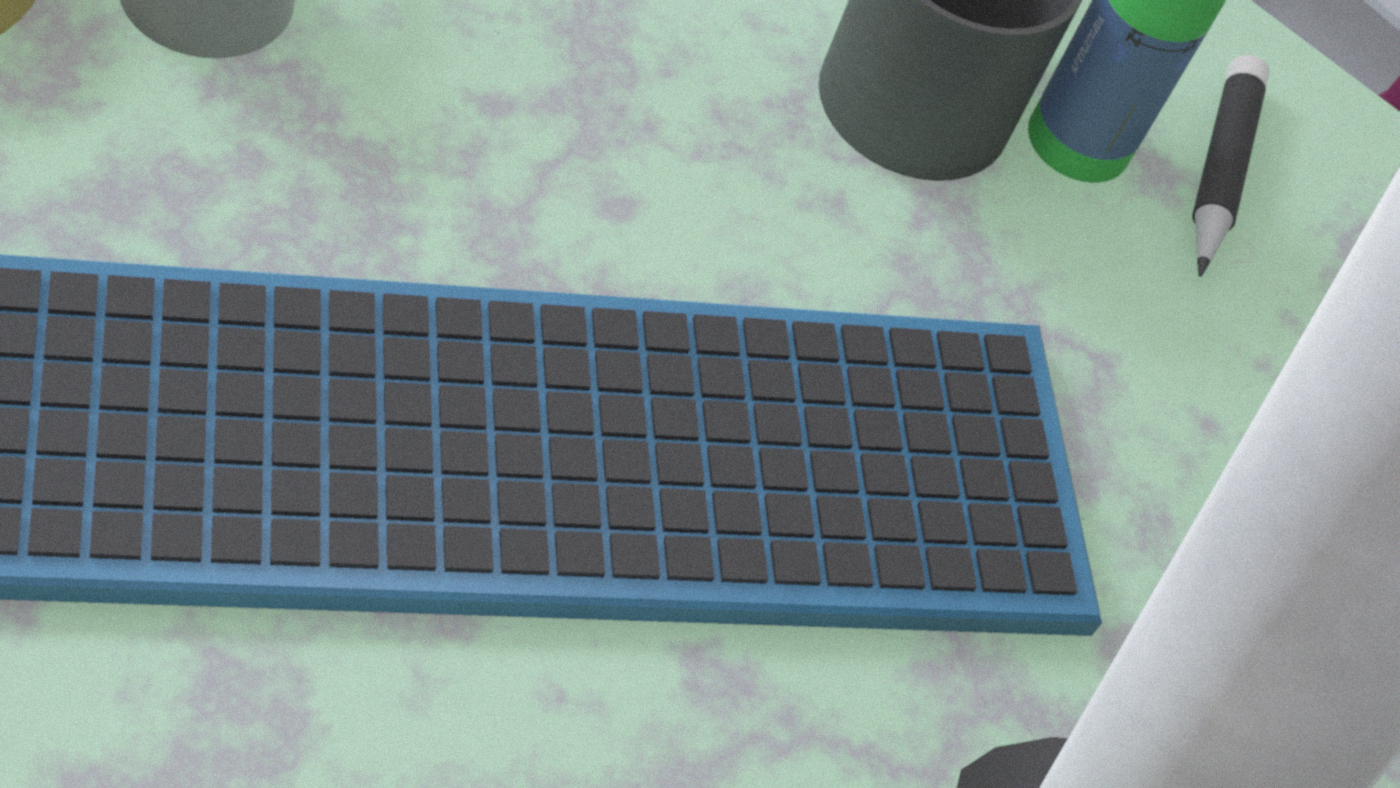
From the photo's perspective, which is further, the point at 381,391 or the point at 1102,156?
the point at 1102,156

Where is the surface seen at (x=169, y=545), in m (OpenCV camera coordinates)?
(-0.171, 0.049, 0.744)

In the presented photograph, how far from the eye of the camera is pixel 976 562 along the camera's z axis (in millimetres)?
818

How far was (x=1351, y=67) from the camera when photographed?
2403mm

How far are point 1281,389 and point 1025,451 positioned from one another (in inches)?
15.86

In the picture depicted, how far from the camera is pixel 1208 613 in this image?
1.566 feet

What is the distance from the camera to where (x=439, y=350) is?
2.662ft

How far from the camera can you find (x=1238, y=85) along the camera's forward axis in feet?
3.239

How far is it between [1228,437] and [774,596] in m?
0.215

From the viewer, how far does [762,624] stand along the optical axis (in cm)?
79.6

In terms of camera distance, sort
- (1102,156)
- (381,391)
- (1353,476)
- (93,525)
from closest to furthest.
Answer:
1. (1353,476)
2. (93,525)
3. (381,391)
4. (1102,156)

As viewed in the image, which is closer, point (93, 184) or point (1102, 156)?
point (93, 184)

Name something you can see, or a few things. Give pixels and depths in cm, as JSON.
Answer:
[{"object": "keyboard", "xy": [526, 455], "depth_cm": 79.5}]

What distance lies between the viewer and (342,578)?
29.73 inches

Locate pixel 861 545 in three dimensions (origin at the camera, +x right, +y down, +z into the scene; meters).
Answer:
(0.056, 0.053, 0.807)

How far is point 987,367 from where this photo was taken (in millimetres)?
870

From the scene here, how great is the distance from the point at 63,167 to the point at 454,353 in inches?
6.39

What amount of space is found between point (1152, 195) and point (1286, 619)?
1.728ft
